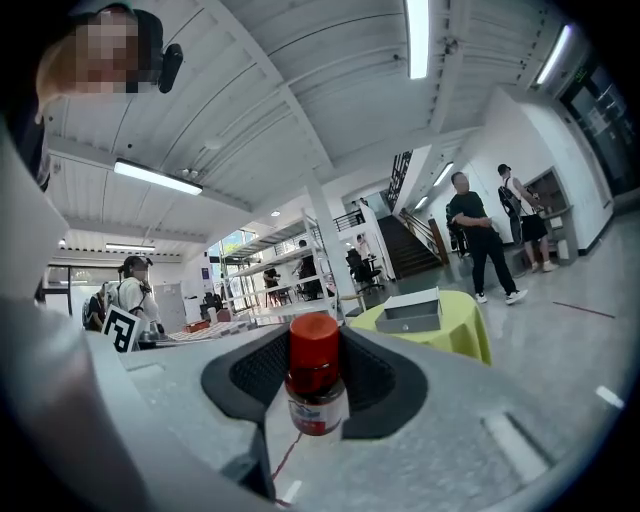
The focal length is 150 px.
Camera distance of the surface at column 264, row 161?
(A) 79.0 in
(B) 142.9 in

(A)

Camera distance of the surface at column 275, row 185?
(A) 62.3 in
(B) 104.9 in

(B)

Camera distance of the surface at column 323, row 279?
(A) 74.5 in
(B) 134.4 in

(A)

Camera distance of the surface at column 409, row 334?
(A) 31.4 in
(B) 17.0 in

(B)

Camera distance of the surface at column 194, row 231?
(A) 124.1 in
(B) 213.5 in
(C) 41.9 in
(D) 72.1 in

(A)

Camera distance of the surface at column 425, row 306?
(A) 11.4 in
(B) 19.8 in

(B)

